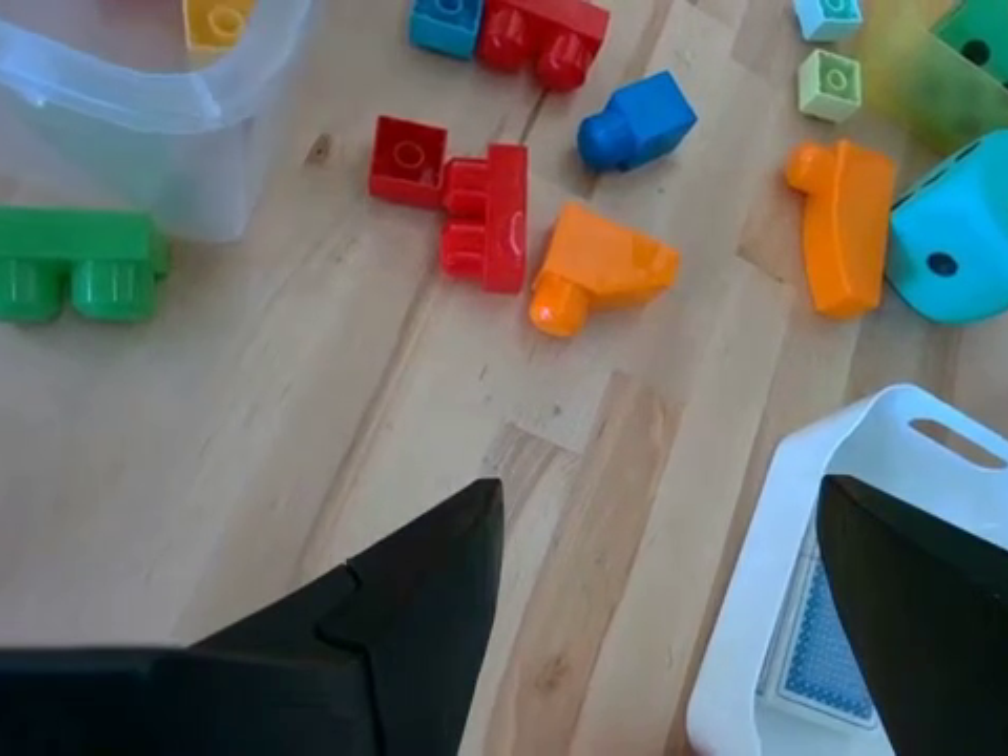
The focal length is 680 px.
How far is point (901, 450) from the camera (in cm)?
35.4
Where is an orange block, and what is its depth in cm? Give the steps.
Location: (610, 269)
Endpoints: (578, 331), (625, 228)
Apparent span = sqrt((625 - 578)**2 + (331 - 228)**2) = 113 px
True span ~ 5.5 cm
Depth = focal length * true span / apparent span = 680 * 5.5 / 113 = 33.1 cm
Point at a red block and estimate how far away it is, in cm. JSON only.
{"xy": [549, 32], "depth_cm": 34.7}
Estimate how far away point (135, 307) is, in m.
0.264
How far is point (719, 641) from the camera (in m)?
0.323
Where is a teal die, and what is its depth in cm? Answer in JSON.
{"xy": [992, 213], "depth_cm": 35.1}
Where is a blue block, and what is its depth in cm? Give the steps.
Location: (643, 124)
Endpoints: (582, 158), (683, 97)
Apparent span = sqrt((683 - 582)**2 + (158 - 97)**2) = 118 px
True span ~ 6.3 cm
Depth = focal length * true span / apparent span = 680 * 6.3 / 118 = 36.3 cm
